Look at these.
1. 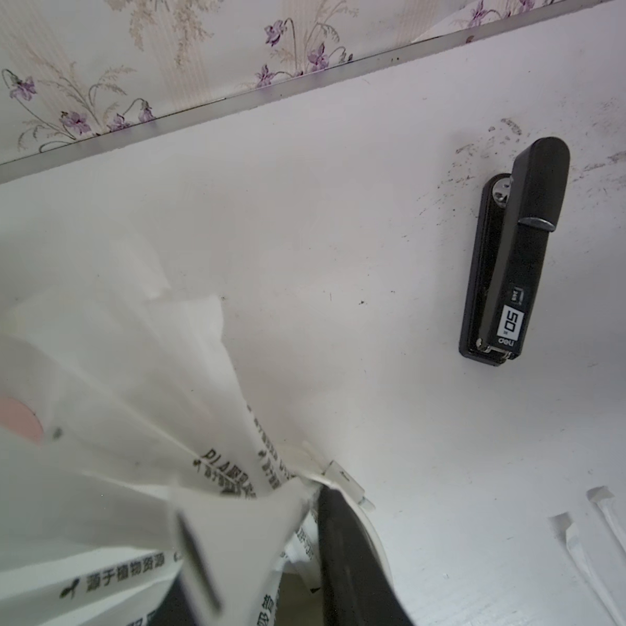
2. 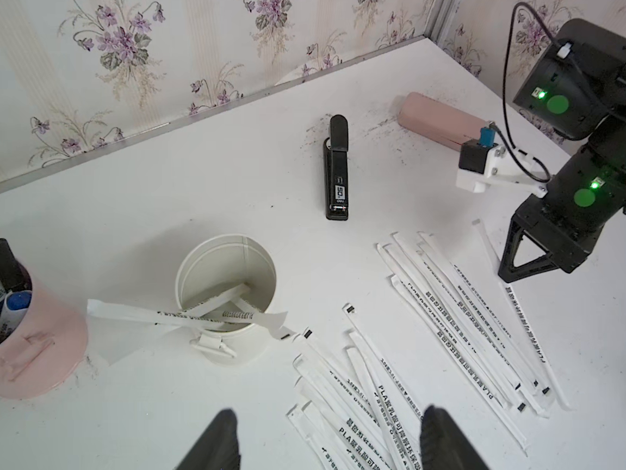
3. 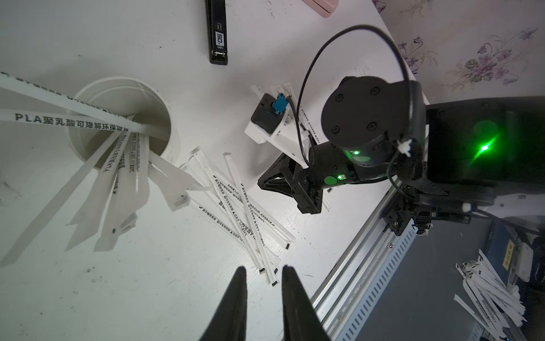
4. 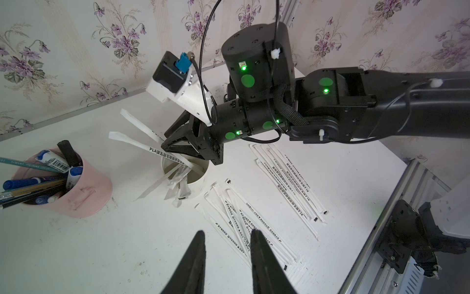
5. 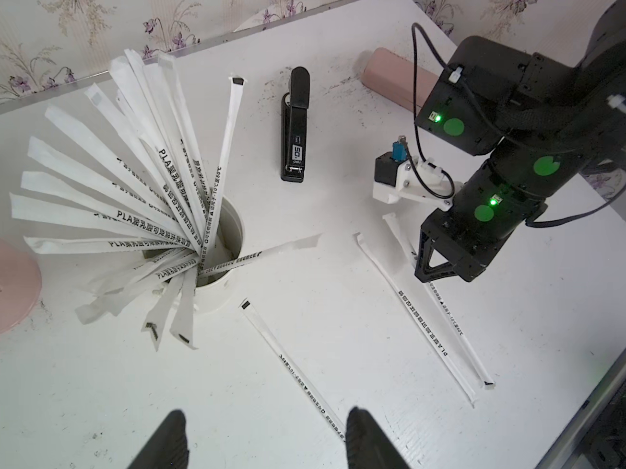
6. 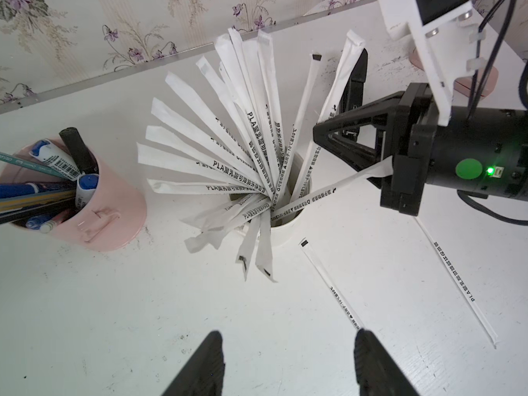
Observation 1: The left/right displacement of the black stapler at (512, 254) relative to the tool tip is 15.4cm right.
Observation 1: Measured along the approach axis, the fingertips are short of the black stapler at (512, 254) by 16.6cm.
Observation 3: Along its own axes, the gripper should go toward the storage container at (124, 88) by 16.1cm left and 6.6cm up.
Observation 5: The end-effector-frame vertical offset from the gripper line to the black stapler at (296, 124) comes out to 2.4cm up.
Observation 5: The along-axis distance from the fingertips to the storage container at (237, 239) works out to 22.0cm.
